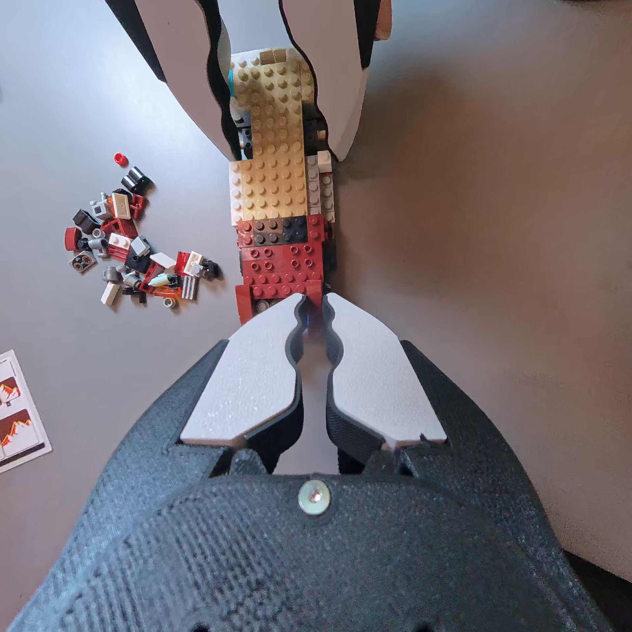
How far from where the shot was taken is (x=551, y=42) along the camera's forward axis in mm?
164

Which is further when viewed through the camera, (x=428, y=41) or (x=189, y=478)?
(x=428, y=41)

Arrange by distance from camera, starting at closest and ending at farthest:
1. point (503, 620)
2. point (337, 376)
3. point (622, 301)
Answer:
1. point (503, 620)
2. point (337, 376)
3. point (622, 301)

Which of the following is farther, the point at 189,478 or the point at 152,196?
the point at 152,196

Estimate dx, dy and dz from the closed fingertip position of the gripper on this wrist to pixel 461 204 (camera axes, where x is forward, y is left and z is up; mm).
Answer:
(27, -95, 63)

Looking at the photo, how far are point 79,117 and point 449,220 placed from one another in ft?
0.910

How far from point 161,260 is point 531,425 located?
0.876 ft

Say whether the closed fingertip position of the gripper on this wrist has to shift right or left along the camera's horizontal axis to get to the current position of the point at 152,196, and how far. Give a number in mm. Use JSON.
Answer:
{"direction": "left", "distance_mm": 118}

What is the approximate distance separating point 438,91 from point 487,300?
0.138 m

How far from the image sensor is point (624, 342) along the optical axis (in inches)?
6.35

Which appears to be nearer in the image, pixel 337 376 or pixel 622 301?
pixel 337 376

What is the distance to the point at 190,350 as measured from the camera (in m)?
0.191

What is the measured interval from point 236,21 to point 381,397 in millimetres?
264

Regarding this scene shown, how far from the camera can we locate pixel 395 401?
0.073 m

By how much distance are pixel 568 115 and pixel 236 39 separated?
0.223 metres

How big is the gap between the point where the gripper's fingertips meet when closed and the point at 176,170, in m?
0.146

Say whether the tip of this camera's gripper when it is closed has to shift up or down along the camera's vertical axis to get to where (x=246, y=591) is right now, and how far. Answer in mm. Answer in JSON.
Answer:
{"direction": "down", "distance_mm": 50}

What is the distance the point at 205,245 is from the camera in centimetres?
18.9

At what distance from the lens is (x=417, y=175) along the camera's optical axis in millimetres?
174

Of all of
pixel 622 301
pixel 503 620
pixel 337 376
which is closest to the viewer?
pixel 503 620

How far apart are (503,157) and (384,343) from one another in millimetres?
163

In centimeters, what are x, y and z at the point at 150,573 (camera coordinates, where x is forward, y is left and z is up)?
(4.1, 2.5, -4.0)

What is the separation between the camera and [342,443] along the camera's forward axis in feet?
0.243

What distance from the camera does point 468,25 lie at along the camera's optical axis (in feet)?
0.555

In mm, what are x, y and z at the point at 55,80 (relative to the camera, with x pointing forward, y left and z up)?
(199, 195, 177)

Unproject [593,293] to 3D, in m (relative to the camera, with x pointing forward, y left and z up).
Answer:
(0.163, -0.171, 0.014)

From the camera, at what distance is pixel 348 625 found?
3.7 cm
